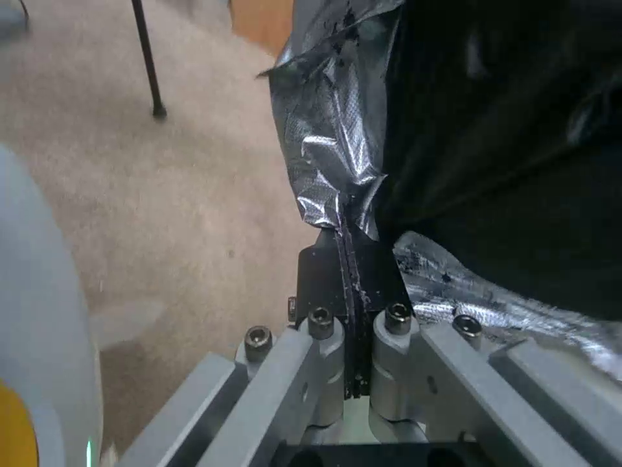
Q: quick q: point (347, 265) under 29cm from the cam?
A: Yes.
